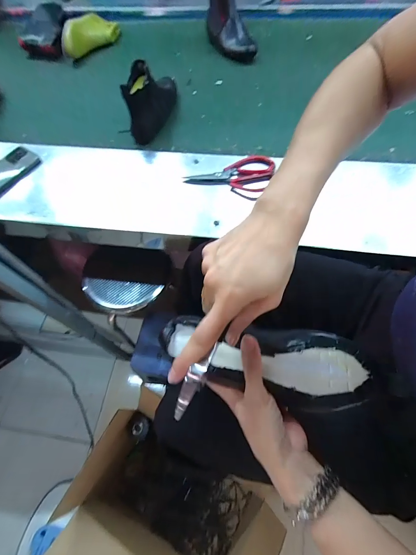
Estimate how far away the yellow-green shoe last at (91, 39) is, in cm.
88.5
